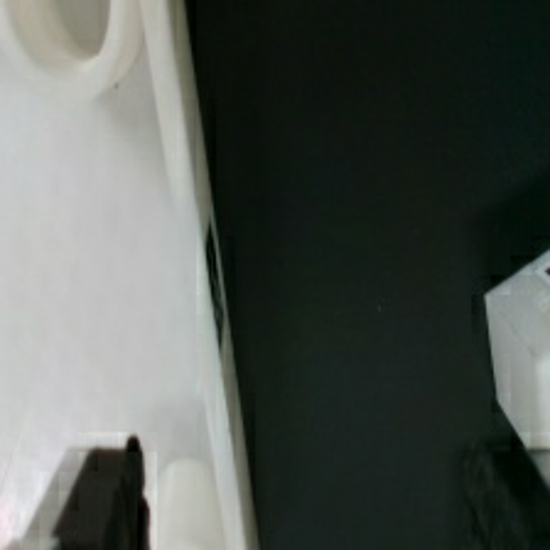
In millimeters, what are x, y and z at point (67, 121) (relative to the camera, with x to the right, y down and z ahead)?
(-69, -27, 126)

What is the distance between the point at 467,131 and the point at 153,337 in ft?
0.40

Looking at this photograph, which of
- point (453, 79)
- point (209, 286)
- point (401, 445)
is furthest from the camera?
point (401, 445)

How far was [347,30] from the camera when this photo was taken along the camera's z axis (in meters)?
0.13

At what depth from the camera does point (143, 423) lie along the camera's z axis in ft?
0.50

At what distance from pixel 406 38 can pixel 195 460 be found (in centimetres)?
11.9

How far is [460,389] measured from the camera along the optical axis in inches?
6.39

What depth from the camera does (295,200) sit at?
140 millimetres

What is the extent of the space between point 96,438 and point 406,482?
128 mm

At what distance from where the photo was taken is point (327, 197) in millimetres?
141

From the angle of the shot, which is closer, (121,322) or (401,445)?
(121,322)

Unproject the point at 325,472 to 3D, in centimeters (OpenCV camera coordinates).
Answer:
(2.0, 4.8, 16.5)

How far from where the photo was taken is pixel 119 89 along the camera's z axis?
126 mm

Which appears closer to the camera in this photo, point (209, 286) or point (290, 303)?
point (209, 286)

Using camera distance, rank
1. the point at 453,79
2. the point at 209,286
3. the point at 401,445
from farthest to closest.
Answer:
1. the point at 401,445
2. the point at 453,79
3. the point at 209,286

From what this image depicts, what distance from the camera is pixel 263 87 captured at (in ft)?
0.43

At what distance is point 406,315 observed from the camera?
153mm

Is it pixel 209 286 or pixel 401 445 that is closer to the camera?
pixel 209 286

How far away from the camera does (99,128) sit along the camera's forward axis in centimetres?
12.8

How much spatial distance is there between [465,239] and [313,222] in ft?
0.19

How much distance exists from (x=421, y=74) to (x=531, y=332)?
0.06 m

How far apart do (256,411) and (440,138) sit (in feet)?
0.30

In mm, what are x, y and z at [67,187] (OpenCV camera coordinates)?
(-71, -16, 131)
